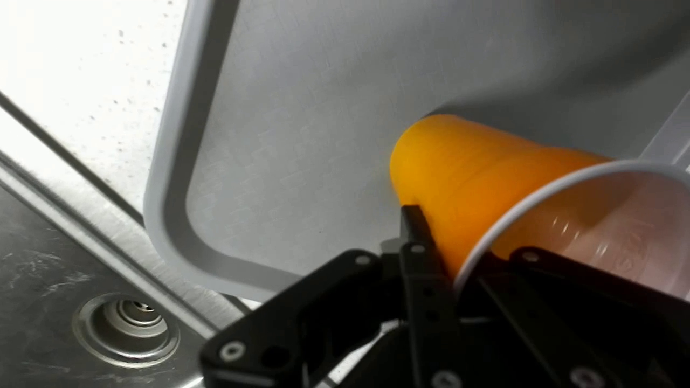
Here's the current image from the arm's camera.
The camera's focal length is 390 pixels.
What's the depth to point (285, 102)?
About 22.4 cm.
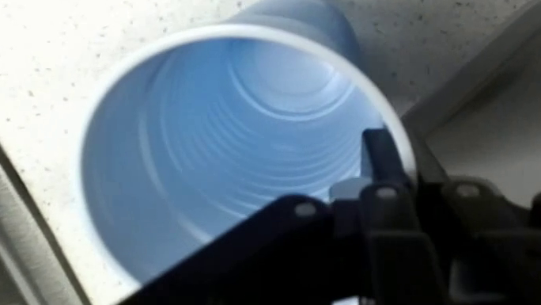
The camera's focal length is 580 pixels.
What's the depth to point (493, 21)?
About 25.7 cm.
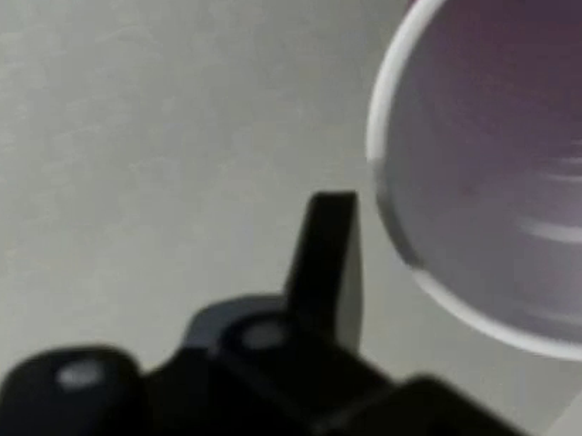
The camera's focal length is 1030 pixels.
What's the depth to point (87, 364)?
About 11.4 cm.
